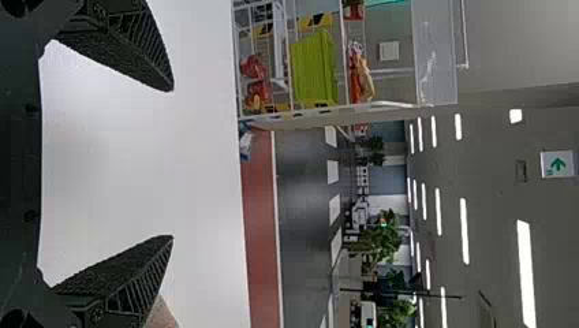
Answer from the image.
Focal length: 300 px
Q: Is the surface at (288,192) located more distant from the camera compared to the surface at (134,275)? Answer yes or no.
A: yes
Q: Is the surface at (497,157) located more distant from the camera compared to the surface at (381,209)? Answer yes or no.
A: no
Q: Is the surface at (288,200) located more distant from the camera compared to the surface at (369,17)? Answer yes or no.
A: yes
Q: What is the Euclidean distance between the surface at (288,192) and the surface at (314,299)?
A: 207 cm
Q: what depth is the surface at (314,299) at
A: 463 cm
